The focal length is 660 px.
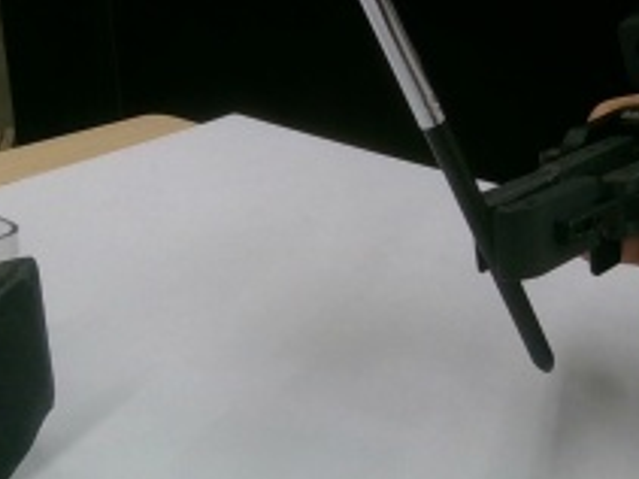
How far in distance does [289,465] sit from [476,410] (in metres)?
0.095

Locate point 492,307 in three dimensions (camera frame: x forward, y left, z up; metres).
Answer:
(0.385, -0.100, -0.040)

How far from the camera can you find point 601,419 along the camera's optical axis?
0.306 m

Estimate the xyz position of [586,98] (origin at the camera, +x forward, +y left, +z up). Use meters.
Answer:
(1.072, -0.431, 0.228)

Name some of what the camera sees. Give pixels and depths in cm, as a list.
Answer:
- brush (434,131): 17.9 cm

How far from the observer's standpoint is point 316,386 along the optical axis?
0.298 meters

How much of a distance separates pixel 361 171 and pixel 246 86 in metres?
0.918

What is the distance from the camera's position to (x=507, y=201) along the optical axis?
0.211 metres

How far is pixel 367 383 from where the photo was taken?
0.305 meters

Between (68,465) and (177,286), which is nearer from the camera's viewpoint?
(68,465)

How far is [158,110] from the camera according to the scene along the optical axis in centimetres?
156.6

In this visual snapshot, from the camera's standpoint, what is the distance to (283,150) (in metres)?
0.591

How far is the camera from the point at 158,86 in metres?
1.542

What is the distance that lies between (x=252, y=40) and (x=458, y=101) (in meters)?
0.465

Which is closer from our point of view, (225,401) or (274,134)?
(225,401)

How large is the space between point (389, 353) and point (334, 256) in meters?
0.101

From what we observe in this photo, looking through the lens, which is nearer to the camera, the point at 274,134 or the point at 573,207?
the point at 573,207

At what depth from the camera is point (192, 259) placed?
38.8cm
